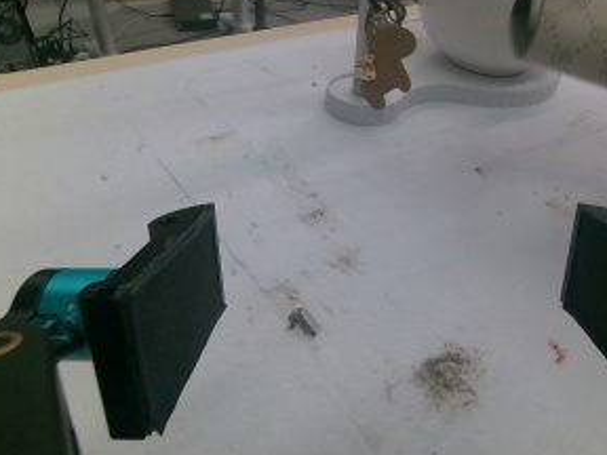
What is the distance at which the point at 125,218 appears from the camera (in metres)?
0.253

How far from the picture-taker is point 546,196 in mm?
276

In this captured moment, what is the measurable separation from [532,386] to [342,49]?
0.351 meters

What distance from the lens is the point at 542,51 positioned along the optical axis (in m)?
0.222

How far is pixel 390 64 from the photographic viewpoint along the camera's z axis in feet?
0.976

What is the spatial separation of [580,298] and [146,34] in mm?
2190

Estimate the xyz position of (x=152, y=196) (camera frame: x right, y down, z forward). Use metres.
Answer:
(-0.083, -0.017, 0.266)

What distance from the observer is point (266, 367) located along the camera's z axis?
0.189 meters

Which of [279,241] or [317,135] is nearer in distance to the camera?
[279,241]

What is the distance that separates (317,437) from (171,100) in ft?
0.880

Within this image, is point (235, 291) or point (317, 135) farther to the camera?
point (317, 135)

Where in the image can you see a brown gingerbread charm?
[386, 62]

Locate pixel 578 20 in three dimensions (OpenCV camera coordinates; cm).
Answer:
(13.5, -10.2, 20.9)

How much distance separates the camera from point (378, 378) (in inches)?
7.31

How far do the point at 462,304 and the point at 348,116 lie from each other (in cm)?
17.2

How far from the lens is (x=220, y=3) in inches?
86.63

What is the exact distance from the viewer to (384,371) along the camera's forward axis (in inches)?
7.39

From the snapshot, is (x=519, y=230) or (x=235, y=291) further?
(x=519, y=230)
